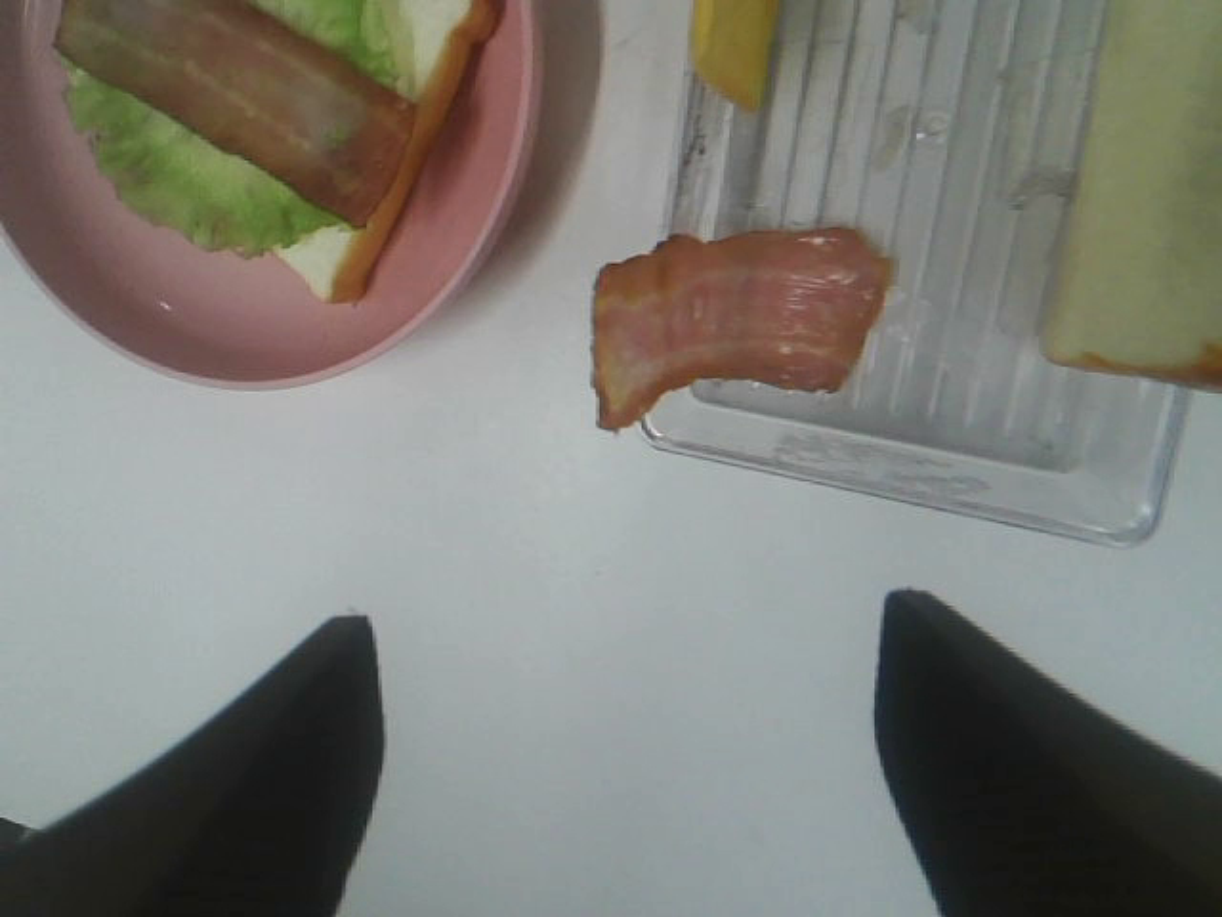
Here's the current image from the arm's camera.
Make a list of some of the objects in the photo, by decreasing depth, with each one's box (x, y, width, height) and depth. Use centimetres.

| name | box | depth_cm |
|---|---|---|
| pink plate | [0, 0, 540, 388] | 33.3 |
| green lettuce leaf | [65, 0, 334, 256] | 30.9 |
| bacon slice | [55, 0, 359, 225] | 29.2 |
| bacon slice | [594, 227, 296, 203] | 28.4 |
| bread slice | [277, 0, 221, 302] | 28.3 |
| clear plastic tray | [643, 0, 545, 544] | 27.8 |
| yellow object | [691, 0, 88, 111] | 25.7 |
| bread slice | [1043, 0, 179, 388] | 21.3 |

